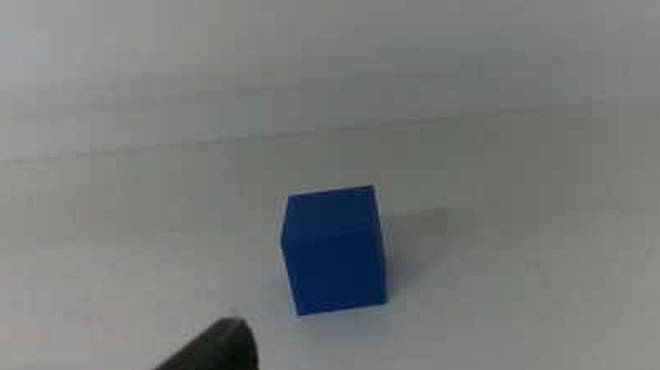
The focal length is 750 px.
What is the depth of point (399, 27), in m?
0.600
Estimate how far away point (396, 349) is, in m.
0.386
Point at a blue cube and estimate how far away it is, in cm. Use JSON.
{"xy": [331, 232], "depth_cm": 39.4}
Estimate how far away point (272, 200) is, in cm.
54.2
